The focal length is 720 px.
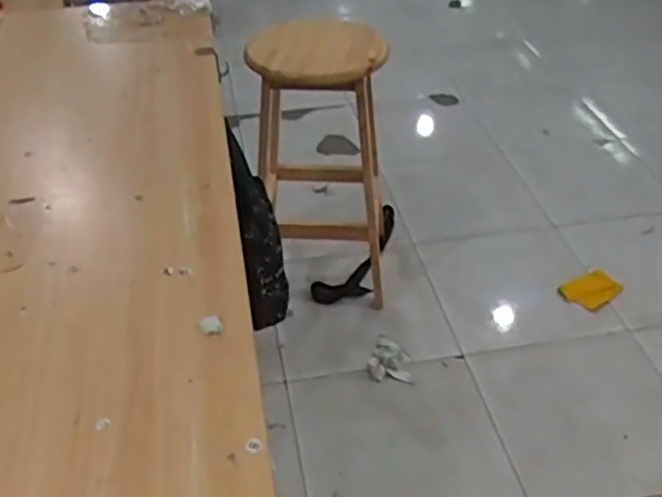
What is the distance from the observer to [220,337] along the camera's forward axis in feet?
1.843

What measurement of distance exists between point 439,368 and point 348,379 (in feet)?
0.671

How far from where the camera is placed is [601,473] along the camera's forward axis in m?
1.378

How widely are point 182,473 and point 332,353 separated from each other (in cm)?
112.1

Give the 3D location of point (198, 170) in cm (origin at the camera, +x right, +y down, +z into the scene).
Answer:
(-13.6, -8.0, 73.7)

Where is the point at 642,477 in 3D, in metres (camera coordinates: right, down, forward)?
(0.587, 0.431, 1.358)

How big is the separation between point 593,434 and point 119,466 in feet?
3.907

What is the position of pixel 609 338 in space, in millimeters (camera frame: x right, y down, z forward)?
(639, 206, 1654)

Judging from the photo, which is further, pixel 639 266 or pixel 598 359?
pixel 639 266

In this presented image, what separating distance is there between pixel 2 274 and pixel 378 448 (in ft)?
3.087

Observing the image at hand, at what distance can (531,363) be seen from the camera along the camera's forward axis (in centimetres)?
156.0

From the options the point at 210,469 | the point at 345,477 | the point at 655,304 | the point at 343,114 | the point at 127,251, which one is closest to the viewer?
the point at 210,469

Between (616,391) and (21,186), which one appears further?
(616,391)

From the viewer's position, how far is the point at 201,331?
568mm

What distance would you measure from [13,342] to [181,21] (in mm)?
628

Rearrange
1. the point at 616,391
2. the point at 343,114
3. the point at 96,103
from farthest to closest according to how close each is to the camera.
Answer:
the point at 343,114 > the point at 616,391 > the point at 96,103

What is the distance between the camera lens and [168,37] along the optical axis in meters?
1.011

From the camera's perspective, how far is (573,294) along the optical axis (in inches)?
67.48

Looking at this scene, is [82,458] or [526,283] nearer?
[82,458]

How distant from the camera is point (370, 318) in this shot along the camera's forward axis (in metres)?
1.674

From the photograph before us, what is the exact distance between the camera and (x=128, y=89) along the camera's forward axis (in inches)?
34.95

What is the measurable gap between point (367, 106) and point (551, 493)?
830mm

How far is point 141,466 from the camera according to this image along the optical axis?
0.478m
